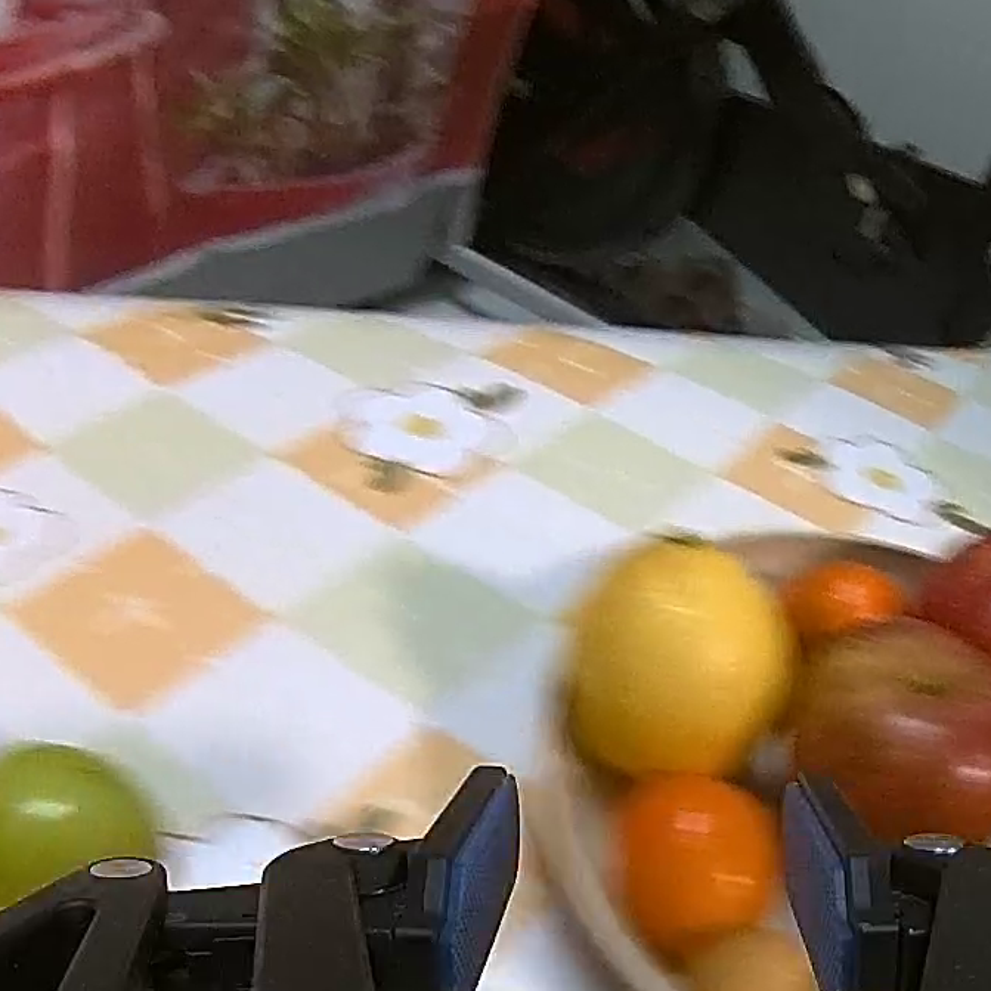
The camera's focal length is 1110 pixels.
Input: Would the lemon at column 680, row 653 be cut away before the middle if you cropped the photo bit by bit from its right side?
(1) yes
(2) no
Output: 1
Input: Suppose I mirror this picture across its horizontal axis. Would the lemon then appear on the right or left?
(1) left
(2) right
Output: 2
